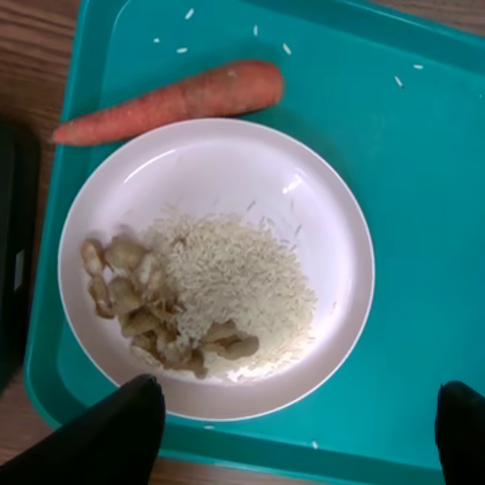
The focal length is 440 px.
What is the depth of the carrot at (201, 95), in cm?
23.3
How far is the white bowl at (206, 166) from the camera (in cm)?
25.9
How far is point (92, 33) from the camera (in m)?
0.237
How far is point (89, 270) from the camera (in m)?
0.261
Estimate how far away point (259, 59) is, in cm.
25.5
